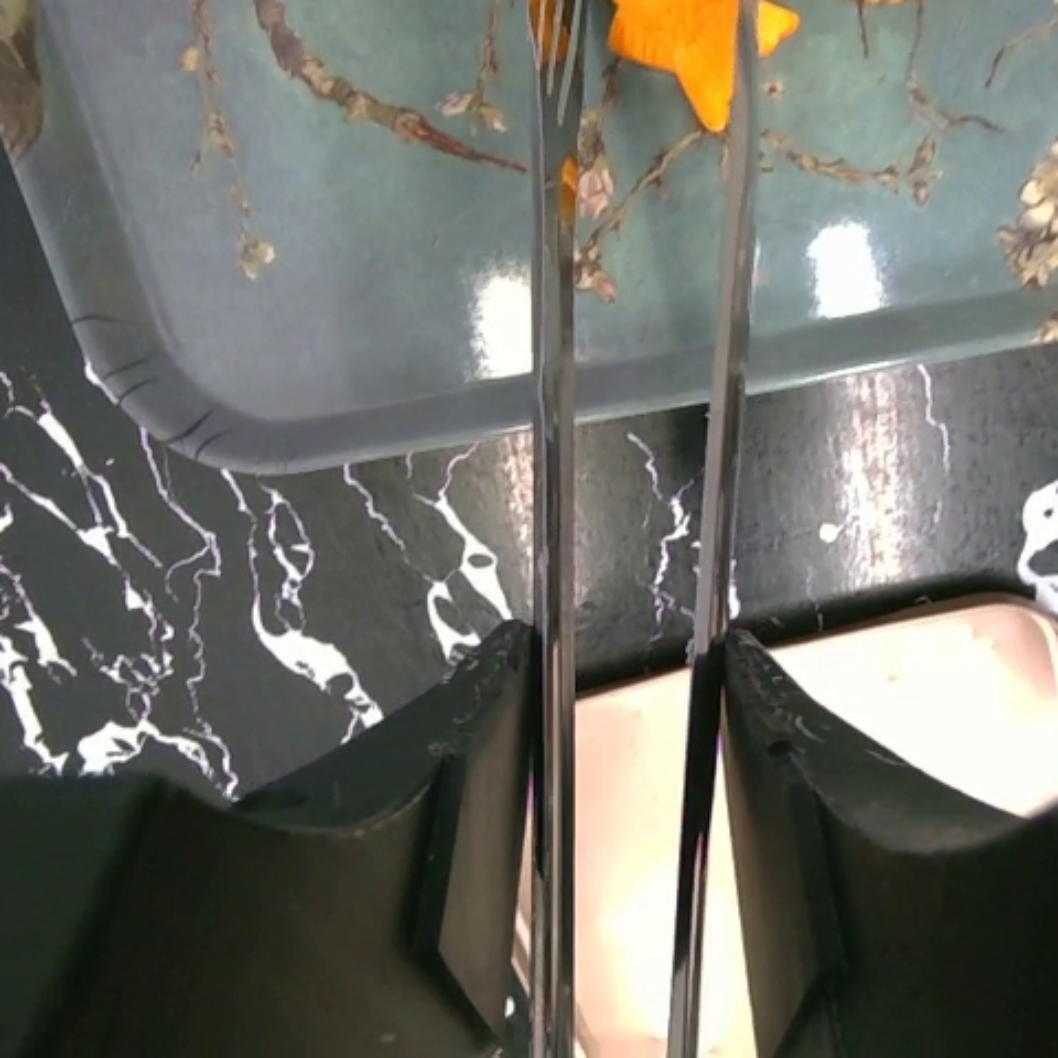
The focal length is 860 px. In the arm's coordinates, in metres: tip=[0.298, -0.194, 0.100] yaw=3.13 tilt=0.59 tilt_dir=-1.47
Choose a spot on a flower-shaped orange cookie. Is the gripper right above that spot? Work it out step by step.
Flower-shaped orange cookie: pixel (682, 38)
Going straight down, the gripper lands at: (661, 517)
Error right in the image ~ 0.005 m
Error up in the image ~ 0.112 m
Image right, in the arm's axes = (cos(yaw), sin(yaw)) = (cos(3.13), sin(3.13)) = (-1.000, 0.012)
Image up, in the arm's axes = (-sin(yaw), cos(yaw)) = (-0.012, -1.000)
Move = error right * image right + error up * image up = 0.005 * (-1.000, 0.012) + 0.112 * (-0.012, -1.000) = (-0.006, -0.112) m
Target = tip + move = (0.298, -0.194) + (-0.006, -0.112) = (0.292, -0.306) m
Distance to move = sqrt((-0.006)**2 + (-0.112)**2) = 0.112 m
Lined up (within 0.02 m)? 0.112 >= 0.02, so no
